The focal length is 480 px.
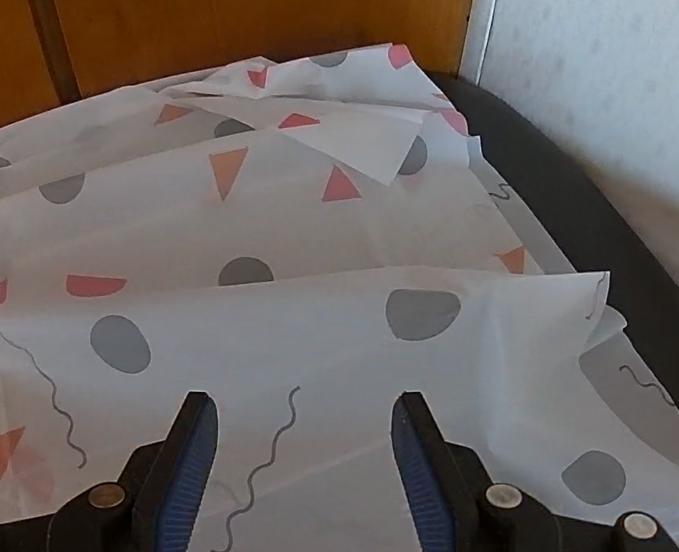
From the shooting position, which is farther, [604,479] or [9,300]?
[9,300]

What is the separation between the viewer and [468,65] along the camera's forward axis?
45.3 centimetres

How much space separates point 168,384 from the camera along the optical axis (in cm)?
20.2

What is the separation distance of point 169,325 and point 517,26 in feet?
1.291

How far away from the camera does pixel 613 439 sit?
179 millimetres

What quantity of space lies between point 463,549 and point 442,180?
0.269 meters

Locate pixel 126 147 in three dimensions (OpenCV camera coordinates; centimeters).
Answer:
(-15.0, -9.2, 30.9)

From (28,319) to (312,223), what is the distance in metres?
0.166

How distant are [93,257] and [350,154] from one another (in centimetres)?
16.5

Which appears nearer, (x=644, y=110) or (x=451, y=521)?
(x=451, y=521)

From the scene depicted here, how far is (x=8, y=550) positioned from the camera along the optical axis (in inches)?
2.27

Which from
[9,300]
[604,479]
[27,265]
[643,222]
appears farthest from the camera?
[643,222]

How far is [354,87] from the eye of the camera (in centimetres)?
30.5

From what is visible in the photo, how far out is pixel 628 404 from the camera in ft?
0.736

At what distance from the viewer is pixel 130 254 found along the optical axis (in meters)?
0.256

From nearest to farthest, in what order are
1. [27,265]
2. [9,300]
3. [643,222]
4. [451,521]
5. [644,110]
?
1. [451,521]
2. [9,300]
3. [27,265]
4. [644,110]
5. [643,222]

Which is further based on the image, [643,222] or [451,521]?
[643,222]

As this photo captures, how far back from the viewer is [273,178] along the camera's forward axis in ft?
0.932

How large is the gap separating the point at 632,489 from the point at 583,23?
13.17 inches

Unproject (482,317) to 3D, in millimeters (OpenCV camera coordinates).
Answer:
(58, 17, 188)

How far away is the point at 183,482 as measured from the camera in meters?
0.084

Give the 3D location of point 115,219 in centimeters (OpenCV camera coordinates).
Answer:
(-13.1, -3.4, 25.9)

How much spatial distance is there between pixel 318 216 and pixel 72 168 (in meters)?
0.181
